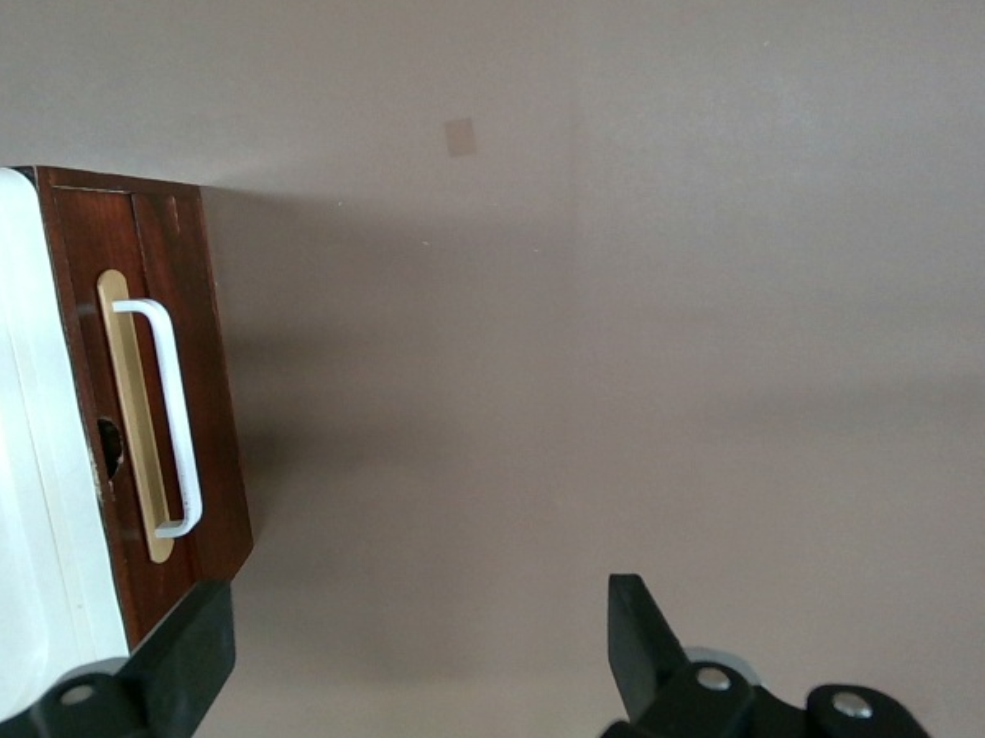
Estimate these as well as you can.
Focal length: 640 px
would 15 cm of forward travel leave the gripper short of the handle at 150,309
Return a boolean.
True
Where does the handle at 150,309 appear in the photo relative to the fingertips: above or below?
Above
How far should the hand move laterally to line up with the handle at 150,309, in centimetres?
20.1 cm to the left
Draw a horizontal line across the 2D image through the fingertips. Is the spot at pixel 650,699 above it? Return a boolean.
False
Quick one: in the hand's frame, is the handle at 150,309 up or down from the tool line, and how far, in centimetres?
3.6 cm up
